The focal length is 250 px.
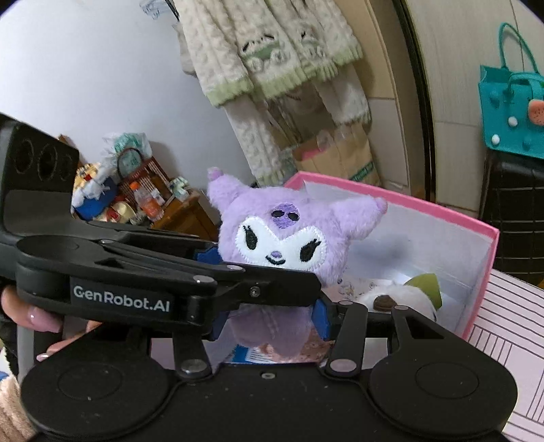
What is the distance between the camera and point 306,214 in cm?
14.0

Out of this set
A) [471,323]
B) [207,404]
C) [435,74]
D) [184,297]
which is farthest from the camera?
[435,74]

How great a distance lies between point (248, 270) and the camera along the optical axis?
10.4 centimetres

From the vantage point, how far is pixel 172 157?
1.174 meters

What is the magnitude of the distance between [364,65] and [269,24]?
0.448 meters

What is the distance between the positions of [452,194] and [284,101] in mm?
887

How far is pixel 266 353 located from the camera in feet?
0.704

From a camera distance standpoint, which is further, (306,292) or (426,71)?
(426,71)

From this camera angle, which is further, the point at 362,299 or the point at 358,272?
the point at 358,272

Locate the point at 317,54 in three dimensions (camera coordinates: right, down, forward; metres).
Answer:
(0.162, -0.593, 0.662)

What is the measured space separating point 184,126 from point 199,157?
7.35 inches

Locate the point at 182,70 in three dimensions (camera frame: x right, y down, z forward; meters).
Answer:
(-0.421, -0.821, 1.014)

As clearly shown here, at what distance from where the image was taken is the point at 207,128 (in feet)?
4.012

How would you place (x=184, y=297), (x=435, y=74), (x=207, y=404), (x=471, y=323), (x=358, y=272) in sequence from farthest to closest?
(x=435, y=74) > (x=358, y=272) > (x=471, y=323) > (x=184, y=297) > (x=207, y=404)

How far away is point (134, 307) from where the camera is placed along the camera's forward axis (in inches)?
2.71

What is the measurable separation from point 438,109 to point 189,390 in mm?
937

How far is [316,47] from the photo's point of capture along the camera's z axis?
652mm

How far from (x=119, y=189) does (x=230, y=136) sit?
0.667 meters

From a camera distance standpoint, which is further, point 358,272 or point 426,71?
point 426,71

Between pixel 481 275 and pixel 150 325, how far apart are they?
0.638ft

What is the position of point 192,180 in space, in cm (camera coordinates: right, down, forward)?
(-39.8, -29.4, 128.7)

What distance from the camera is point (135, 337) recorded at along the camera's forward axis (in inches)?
2.72

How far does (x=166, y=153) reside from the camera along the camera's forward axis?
3.756ft
